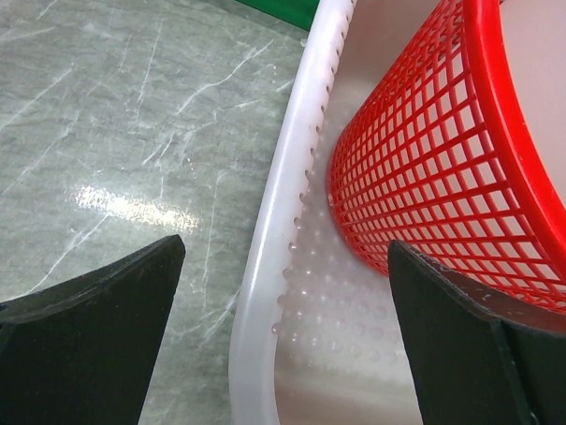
(1) Is the red basket at <441, 163> closer to the image's left edge than to its right edge?
Solution: no
(2) A hand reaching in from which edge of the photo is less likely to knock the red basket at <441, 163>, right or left?
Solution: left
